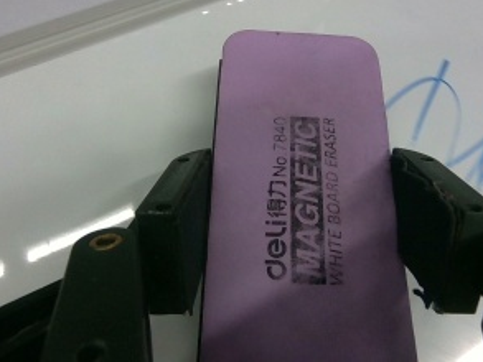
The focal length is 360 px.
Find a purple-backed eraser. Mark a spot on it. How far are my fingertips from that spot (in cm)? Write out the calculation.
Where the fingertips would meet: pixel (297, 188), depth ≈ 11.4 cm
Purple-backed eraser: pixel (307, 290), depth ≈ 7.7 cm
Ahead = object depth − fingertip depth = 7.7 − 11.4 = -3.7 cm
Right of the fingertips ≈ -0.1 cm
Down from the fingertips ≈ 2.0 cm
Straight-line distance = √(ahead² + right² + down²) = √((-3.7)² + (-0.1)² + 2.0²) = 4.2 cm
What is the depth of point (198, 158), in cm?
8.8
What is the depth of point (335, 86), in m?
0.099
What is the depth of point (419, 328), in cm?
11.2
